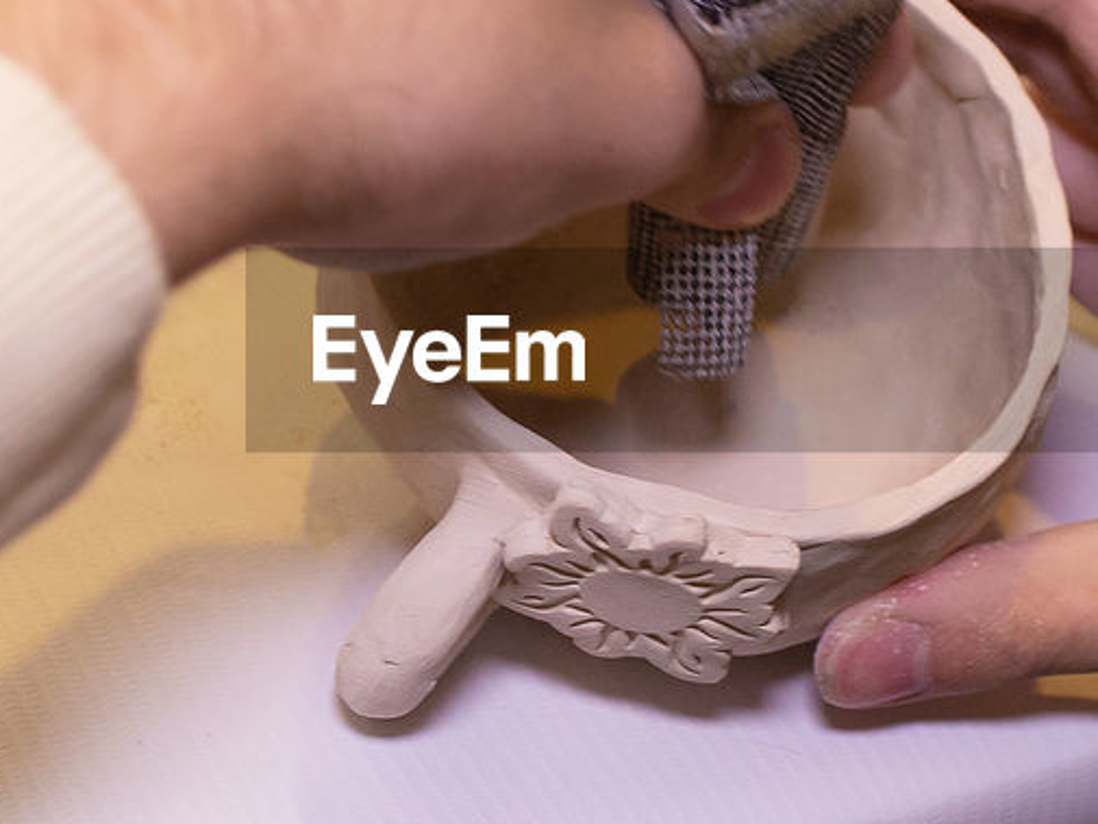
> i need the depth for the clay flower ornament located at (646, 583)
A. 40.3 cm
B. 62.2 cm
A
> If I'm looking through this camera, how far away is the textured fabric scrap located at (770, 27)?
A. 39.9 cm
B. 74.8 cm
A
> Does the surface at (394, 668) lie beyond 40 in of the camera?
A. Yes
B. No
B
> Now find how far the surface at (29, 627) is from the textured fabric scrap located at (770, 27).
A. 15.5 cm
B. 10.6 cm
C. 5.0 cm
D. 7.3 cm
A
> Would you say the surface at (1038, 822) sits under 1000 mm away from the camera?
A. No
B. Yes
B
